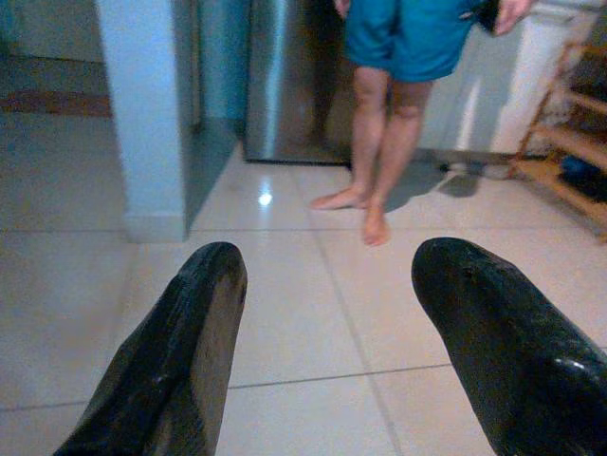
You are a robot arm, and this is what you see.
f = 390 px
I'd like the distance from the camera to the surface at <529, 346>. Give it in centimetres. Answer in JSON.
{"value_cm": 6.1}
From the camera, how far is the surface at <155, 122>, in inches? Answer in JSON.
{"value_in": 36.6}
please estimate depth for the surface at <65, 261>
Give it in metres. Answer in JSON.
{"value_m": 0.982}
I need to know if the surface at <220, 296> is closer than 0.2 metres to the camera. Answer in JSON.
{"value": true}
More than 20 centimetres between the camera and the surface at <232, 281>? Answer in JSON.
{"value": false}
